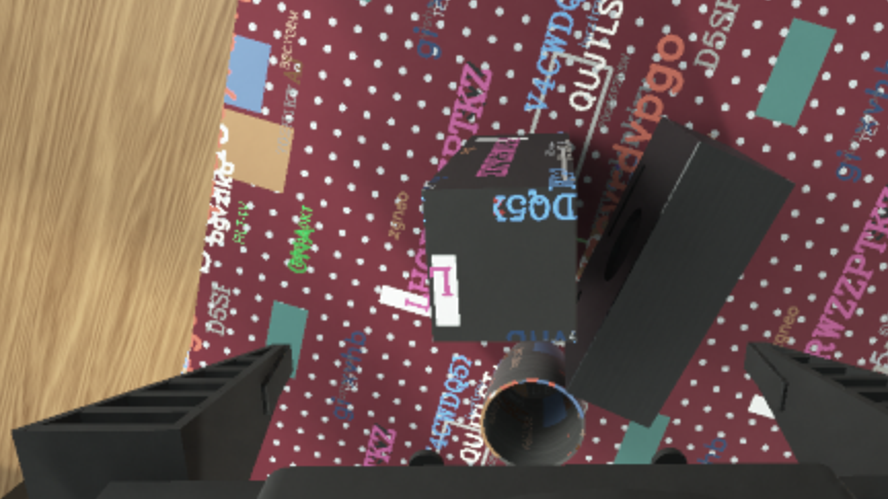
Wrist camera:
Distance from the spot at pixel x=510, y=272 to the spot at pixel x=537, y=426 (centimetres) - 16.1 centimeters
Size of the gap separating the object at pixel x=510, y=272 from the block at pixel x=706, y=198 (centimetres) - 1.5 centimeters
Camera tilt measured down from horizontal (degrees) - 71 degrees
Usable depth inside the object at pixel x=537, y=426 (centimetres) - 5.6 centimeters
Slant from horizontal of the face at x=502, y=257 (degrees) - 0 degrees
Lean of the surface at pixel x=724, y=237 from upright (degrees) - 90 degrees
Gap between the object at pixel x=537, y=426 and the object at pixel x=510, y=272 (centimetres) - 5.1 centimeters
